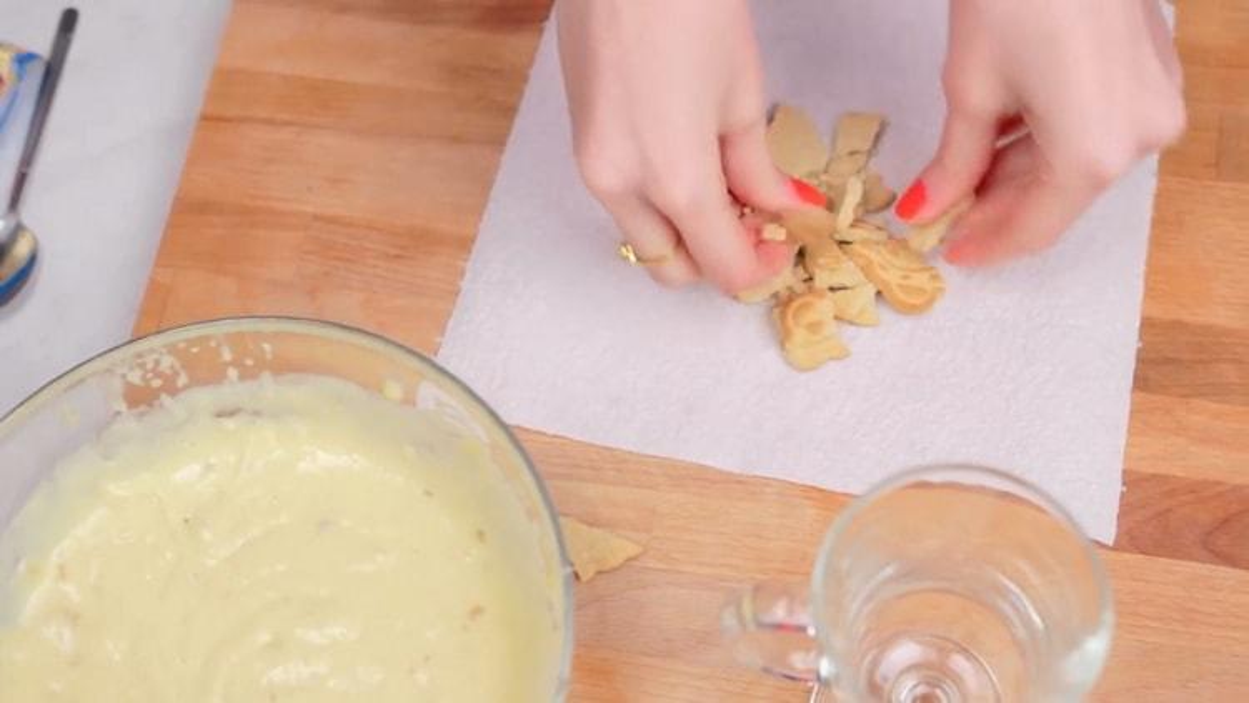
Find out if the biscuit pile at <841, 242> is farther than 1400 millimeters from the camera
No
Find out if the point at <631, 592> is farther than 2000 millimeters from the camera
No
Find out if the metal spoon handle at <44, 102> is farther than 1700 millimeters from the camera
No
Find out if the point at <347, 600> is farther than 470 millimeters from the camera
Yes
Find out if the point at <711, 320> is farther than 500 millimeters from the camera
Yes
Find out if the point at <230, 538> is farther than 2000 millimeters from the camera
No
